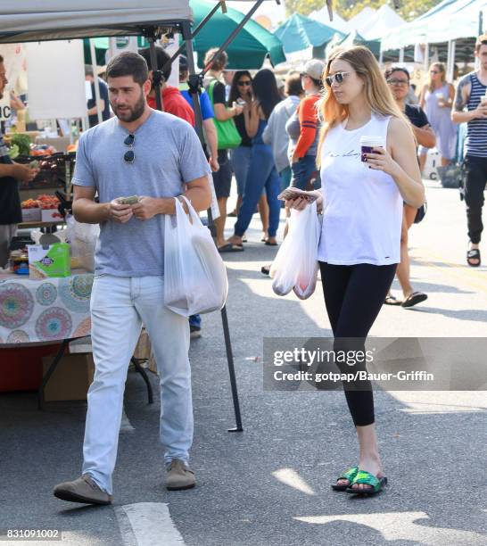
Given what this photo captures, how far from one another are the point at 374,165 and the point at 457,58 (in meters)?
35.1

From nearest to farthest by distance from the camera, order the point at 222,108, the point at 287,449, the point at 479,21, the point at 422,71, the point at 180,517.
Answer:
the point at 180,517 → the point at 287,449 → the point at 222,108 → the point at 479,21 → the point at 422,71

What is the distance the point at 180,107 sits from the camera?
27.1 ft

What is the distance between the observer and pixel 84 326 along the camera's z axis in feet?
20.7

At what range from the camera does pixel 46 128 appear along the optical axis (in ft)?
61.6

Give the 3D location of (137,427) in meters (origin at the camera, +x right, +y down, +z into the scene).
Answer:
(-0.61, 0.89, 6.54)

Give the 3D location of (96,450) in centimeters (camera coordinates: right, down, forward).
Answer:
(-65, 79, 506)

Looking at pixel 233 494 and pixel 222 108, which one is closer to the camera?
pixel 233 494

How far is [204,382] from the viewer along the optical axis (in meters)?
7.55

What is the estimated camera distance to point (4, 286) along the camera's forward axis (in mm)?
6215

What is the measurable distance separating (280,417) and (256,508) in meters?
1.58

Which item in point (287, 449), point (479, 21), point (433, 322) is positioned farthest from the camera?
point (479, 21)

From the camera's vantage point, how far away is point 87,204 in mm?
5289

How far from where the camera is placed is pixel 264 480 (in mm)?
5504

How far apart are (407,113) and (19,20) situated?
14.4 ft

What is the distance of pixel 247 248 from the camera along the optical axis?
13.8 m

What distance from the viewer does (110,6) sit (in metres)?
5.80

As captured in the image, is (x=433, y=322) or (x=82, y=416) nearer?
(x=82, y=416)

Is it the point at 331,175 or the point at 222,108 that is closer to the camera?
the point at 331,175

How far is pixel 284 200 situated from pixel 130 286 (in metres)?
0.92

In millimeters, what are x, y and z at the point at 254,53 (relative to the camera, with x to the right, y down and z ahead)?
(179, -3509, 18250)

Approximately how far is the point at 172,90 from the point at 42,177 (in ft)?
6.17

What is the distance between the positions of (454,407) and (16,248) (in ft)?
9.43
